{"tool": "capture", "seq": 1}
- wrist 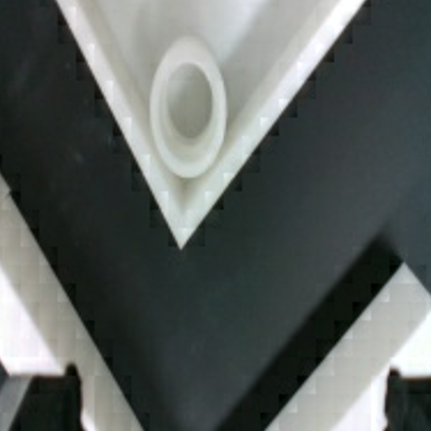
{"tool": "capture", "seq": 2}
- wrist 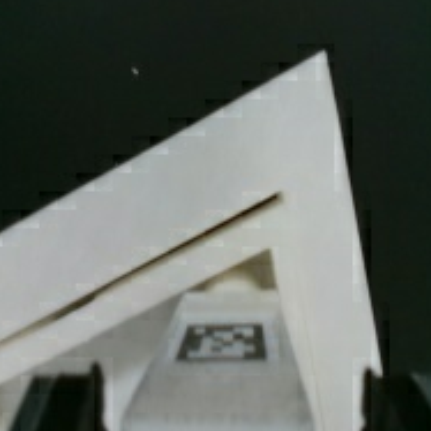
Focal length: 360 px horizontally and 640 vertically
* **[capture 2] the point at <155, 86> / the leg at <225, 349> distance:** 8.4cm
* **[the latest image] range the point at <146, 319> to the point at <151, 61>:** 5.9cm
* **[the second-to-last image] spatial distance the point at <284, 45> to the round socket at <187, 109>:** 5.2cm
